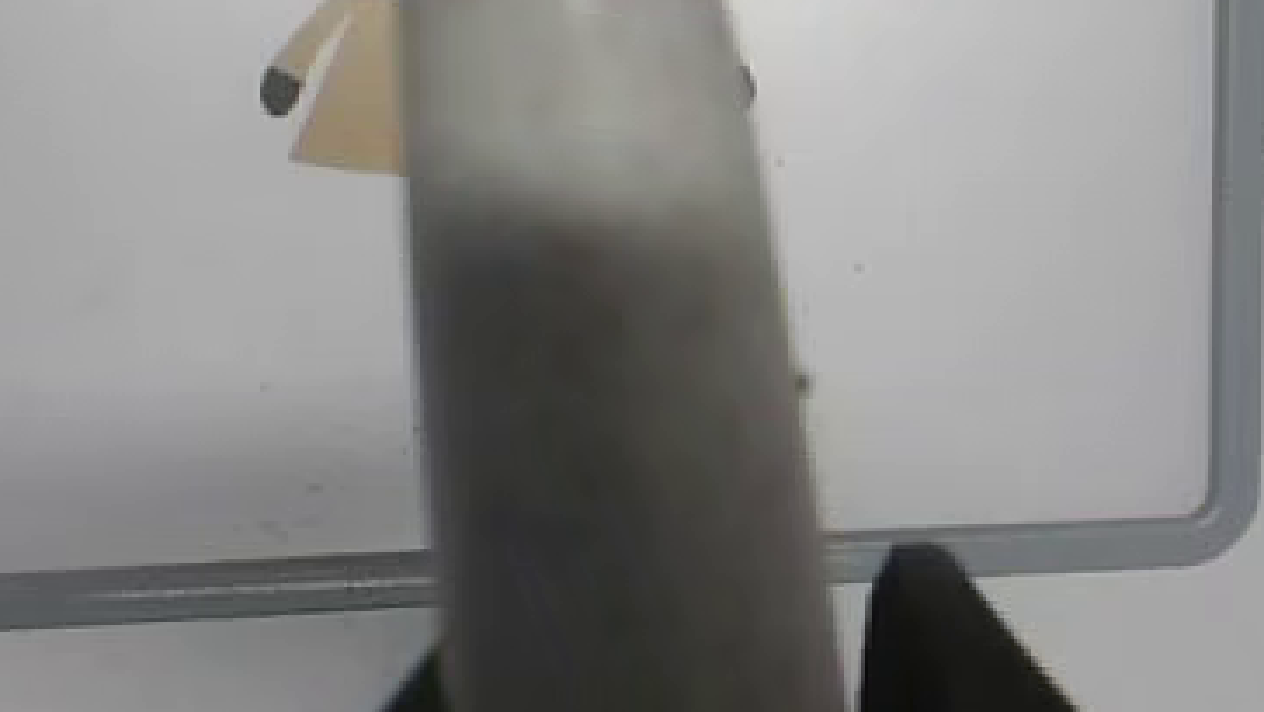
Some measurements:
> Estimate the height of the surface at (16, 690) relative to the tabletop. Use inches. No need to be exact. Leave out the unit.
0
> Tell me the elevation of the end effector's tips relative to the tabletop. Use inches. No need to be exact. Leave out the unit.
5
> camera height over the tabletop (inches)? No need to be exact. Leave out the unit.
10
